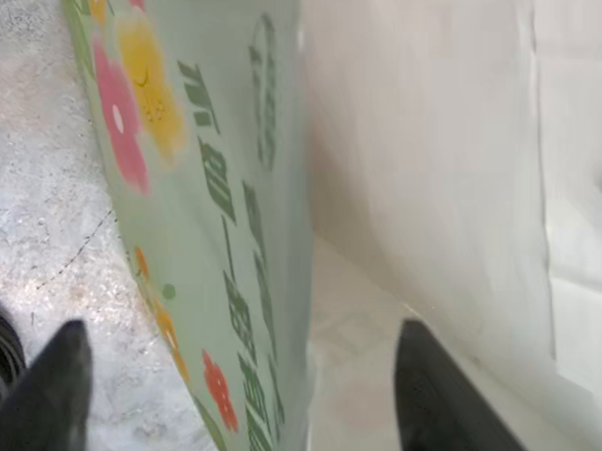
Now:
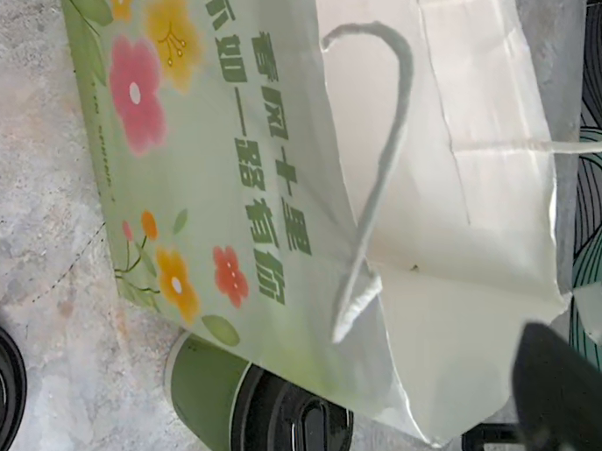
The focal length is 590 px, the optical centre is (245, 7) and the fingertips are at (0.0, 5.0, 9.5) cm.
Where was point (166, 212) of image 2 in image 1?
[156, 268]
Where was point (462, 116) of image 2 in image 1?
[575, 233]
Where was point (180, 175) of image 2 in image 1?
[167, 248]
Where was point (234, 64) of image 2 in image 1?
[220, 187]
